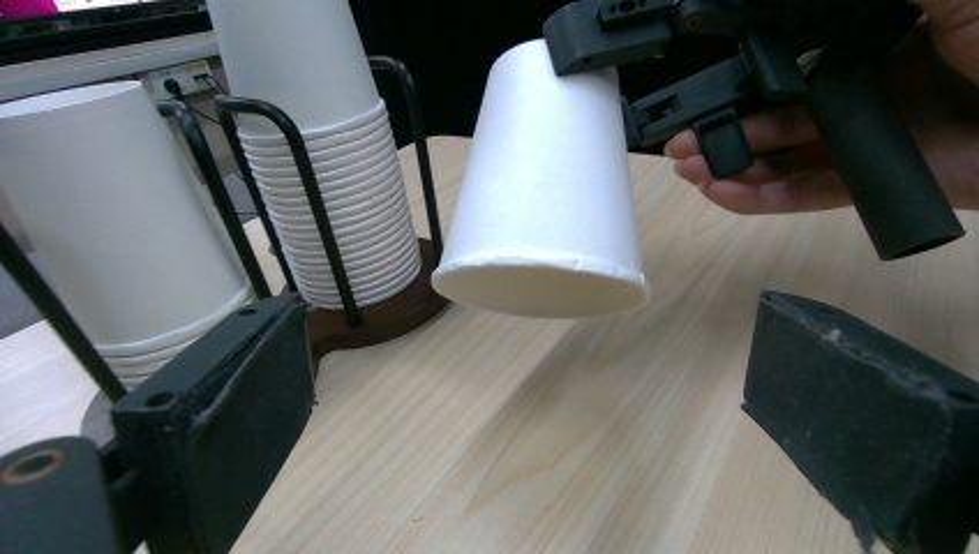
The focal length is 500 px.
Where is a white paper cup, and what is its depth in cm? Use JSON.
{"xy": [541, 259], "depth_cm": 15.4}
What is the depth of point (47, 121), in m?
0.161
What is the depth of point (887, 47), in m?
0.190
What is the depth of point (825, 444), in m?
0.076
